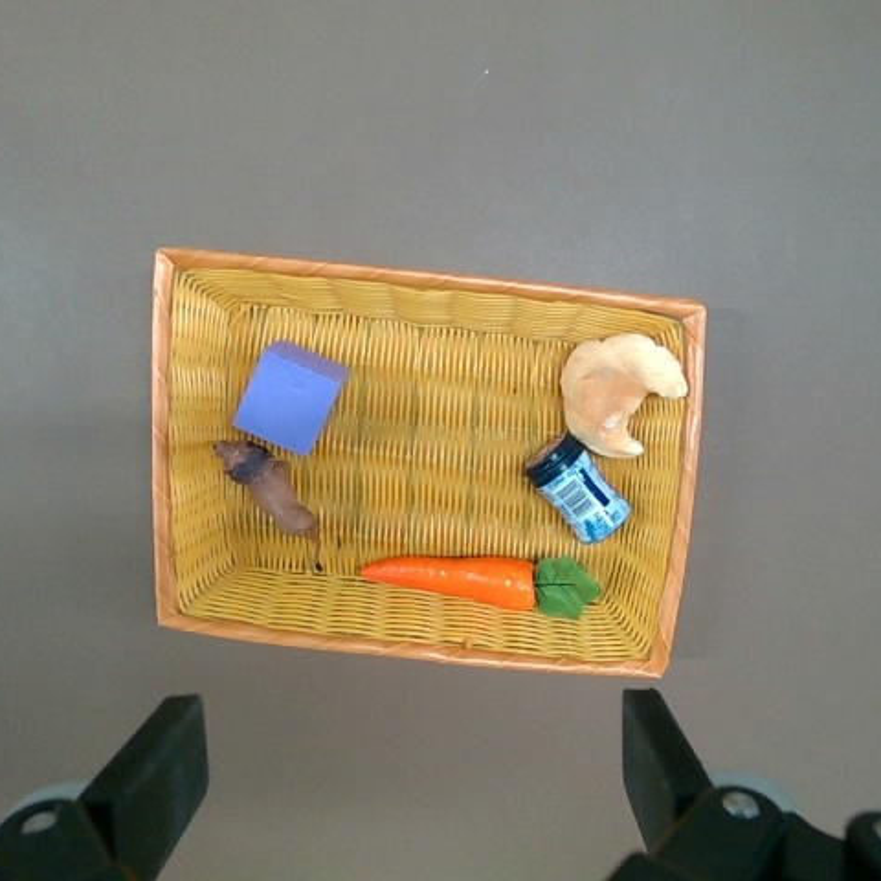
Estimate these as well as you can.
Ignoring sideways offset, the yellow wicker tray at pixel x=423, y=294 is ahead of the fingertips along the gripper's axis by 366 mm.
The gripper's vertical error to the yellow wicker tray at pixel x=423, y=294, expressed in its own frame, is 126 mm up.
